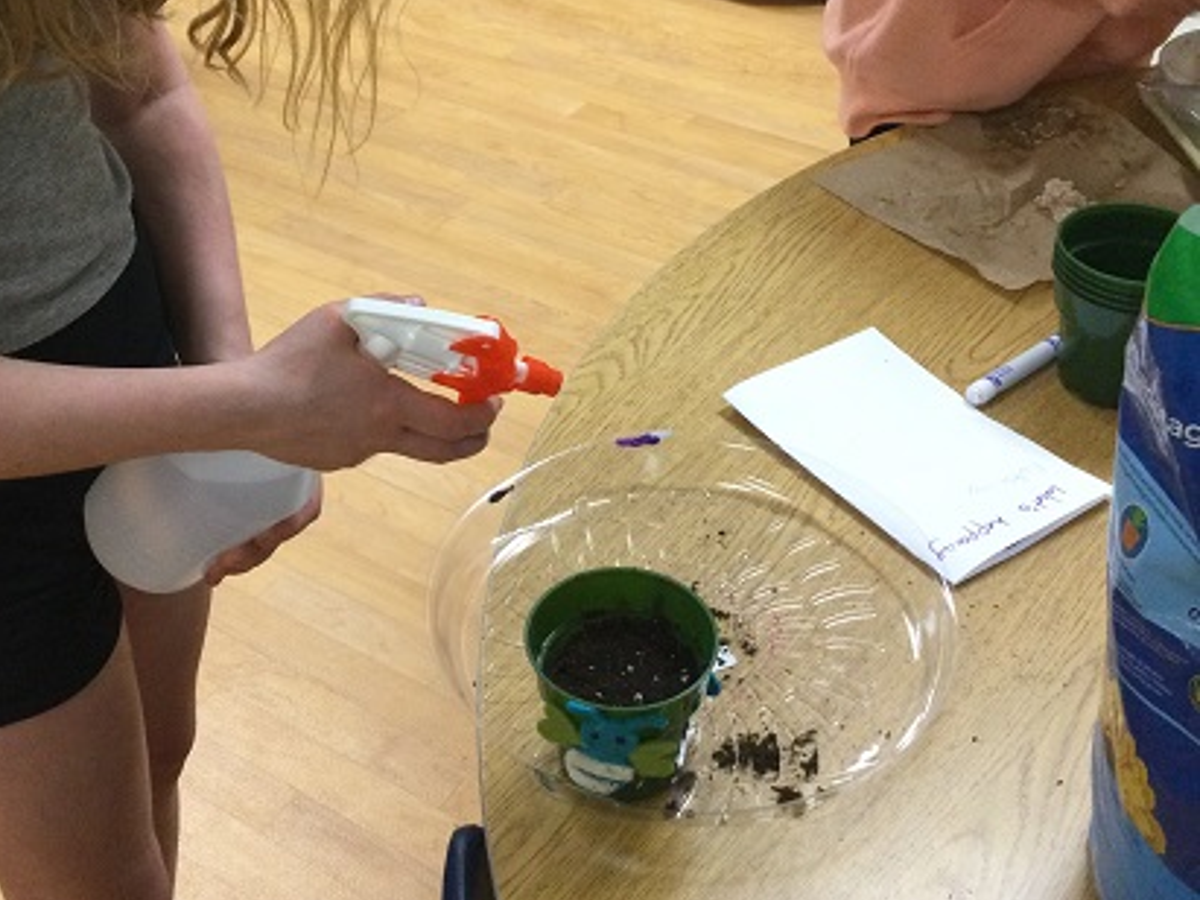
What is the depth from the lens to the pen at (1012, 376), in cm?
111.4
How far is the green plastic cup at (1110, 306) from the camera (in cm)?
108.4
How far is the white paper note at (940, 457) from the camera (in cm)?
104.9
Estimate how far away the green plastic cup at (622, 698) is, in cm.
83.4
